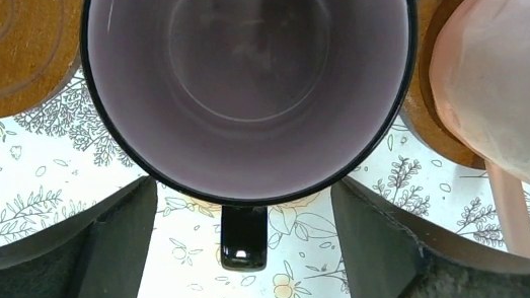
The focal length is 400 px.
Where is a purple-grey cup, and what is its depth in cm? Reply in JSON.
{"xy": [247, 41], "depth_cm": 18.1}
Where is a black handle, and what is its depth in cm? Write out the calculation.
Pixel: (243, 238)
Opposite edges: (220, 238), (266, 239)
Size in the image = √((266 − 220)² + (239 − 238)²) = 46 px
Actual size ≈ 1.5 cm
Depth = focal length × actual size / size in the image = 400 × 1.5 / 46 = 13.0 cm
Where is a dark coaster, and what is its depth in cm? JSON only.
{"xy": [429, 21], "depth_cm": 18.0}
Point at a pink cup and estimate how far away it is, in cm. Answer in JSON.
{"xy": [506, 81], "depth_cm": 12.5}
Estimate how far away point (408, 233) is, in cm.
9.0
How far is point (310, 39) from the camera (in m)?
0.179
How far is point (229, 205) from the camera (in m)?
0.114
